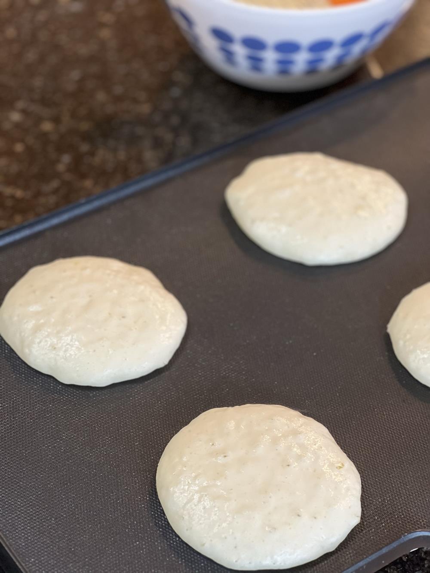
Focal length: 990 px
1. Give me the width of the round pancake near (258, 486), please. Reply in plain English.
Maybe 10.3 cm.
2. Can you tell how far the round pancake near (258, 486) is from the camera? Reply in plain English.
Close to 49.6 cm.
